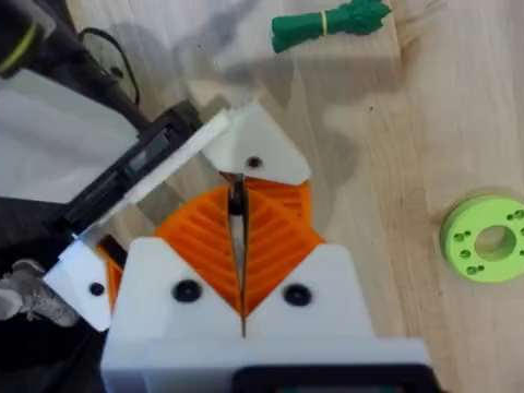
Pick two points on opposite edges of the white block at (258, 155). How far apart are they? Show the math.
Real size ≈ 3.5 cm
Edge pixels: (237, 174), (285, 134)
Apparent size = √((285 − 237)² + (174 − 134)²) = 62 px
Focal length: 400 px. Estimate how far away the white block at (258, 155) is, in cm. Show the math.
Depth = focal length × real size ÷ apparent size = 400 × 3.5 ÷ 62 = 22.6 cm
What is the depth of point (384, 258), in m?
0.42
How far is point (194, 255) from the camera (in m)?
0.16
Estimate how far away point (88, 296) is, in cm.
25.3
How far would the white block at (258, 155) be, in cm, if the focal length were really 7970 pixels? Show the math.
Depth = focal length × real size ÷ apparent size = 7970 × 3.5 ÷ 62 = 449.9 cm
